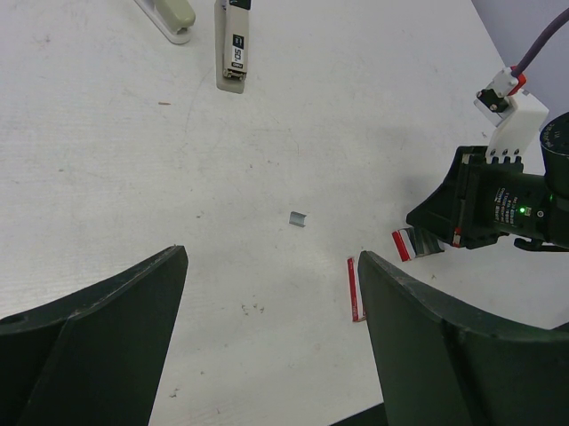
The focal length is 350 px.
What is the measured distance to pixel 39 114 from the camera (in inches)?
12.36

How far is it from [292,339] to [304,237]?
4.18 inches

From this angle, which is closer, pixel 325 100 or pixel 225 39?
pixel 225 39

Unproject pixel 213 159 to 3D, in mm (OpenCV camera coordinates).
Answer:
(-73, -61, 368)

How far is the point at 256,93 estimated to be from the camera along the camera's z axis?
16.72 inches

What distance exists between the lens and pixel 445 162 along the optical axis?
52.3cm

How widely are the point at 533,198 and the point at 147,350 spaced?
1.024ft

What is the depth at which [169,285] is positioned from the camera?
0.427 feet

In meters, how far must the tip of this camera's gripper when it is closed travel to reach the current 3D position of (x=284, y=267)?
0.209

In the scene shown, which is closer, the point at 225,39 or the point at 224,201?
the point at 224,201

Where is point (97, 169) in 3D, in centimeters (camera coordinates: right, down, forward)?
(-16.9, -4.3, 31.7)

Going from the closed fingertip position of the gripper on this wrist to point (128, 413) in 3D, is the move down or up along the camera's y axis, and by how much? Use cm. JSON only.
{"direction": "down", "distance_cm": 3.8}

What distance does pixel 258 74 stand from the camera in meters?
0.438

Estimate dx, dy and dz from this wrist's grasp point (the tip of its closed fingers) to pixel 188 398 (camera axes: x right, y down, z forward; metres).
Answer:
(-0.071, 0.129, 0.131)

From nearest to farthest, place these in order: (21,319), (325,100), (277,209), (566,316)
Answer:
(21,319), (277,209), (325,100), (566,316)

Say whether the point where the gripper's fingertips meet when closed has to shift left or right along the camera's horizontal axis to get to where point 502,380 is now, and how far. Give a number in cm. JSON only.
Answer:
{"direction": "right", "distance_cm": 3.9}

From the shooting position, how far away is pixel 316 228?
15.28 inches

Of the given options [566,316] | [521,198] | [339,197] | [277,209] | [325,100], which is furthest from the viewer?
[566,316]

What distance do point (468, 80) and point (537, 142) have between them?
18.3 cm

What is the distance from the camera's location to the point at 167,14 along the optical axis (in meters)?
0.379

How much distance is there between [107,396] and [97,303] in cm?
2.3

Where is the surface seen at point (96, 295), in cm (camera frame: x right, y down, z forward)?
(-4.9, 2.1, 9.1)

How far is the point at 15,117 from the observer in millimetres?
305

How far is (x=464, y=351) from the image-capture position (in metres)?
0.062

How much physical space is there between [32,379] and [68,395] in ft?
0.043

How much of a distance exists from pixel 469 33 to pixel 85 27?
716 millimetres
